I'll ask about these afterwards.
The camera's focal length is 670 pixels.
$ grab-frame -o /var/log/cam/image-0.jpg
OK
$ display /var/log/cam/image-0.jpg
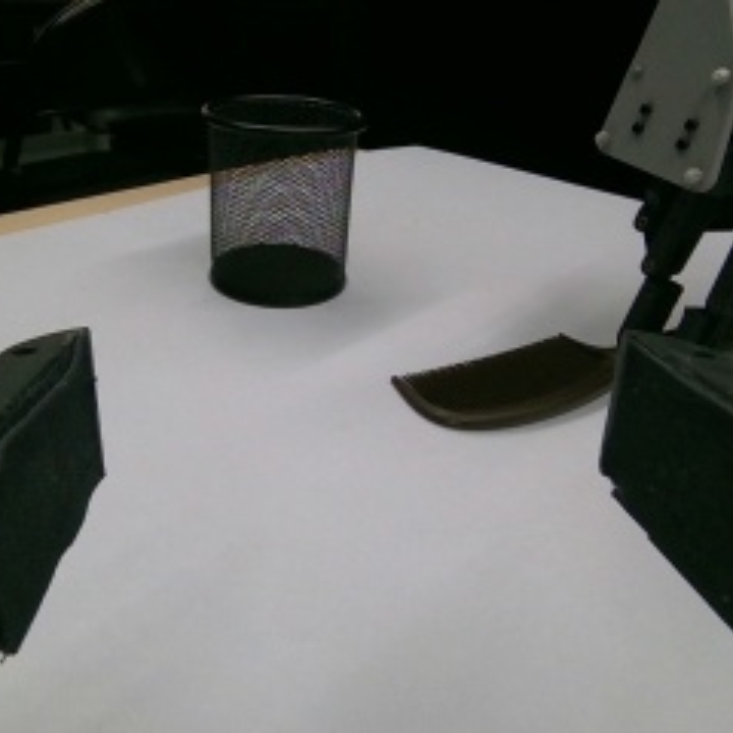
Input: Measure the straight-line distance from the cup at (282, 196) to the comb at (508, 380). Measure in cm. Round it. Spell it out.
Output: fifteen centimetres
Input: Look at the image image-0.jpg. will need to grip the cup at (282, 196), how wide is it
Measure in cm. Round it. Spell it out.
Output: seven centimetres
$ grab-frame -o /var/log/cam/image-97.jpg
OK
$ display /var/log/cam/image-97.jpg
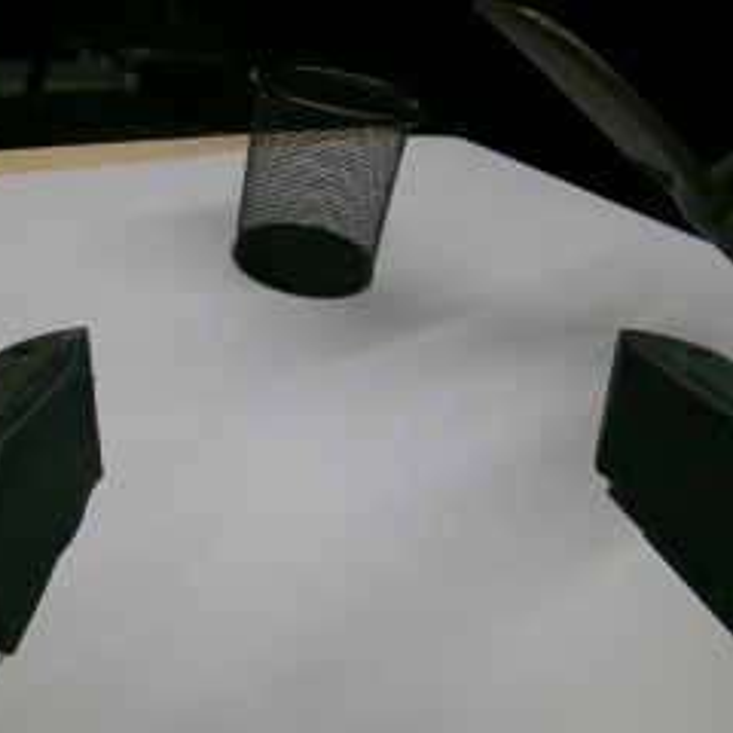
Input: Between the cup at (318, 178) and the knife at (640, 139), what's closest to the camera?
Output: the knife
